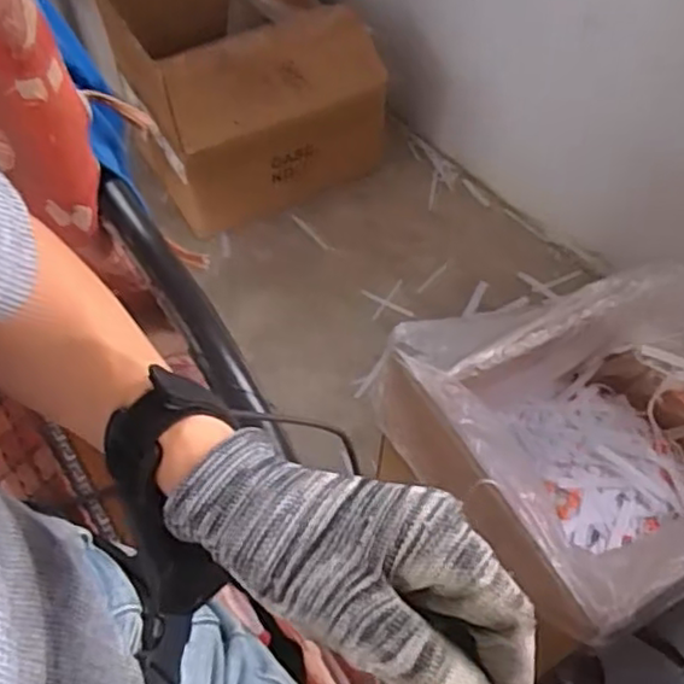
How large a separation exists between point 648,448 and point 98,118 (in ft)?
2.55

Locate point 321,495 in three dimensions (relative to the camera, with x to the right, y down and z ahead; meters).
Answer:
(-0.007, 0.055, 0.271)

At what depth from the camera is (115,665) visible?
14.53 inches

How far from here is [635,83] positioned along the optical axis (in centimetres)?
123.7

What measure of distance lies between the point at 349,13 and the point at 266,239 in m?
0.42

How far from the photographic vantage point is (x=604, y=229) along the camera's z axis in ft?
4.37

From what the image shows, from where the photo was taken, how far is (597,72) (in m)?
1.27

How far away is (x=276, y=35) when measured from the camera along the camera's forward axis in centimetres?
130.6

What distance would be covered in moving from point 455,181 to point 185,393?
4.139 feet

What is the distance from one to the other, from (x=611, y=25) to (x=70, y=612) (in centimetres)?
119.1

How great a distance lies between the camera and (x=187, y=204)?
1329 mm

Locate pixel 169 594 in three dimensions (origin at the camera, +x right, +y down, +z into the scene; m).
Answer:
(-0.073, 0.108, 0.324)

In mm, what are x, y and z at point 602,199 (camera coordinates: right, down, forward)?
(451, -239, 1330)

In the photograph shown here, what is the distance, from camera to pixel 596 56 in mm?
1255

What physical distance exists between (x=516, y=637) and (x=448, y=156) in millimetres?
1347

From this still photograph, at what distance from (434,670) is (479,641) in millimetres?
19

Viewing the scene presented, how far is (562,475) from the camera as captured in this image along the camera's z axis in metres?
0.97

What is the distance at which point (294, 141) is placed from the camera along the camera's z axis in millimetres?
1288
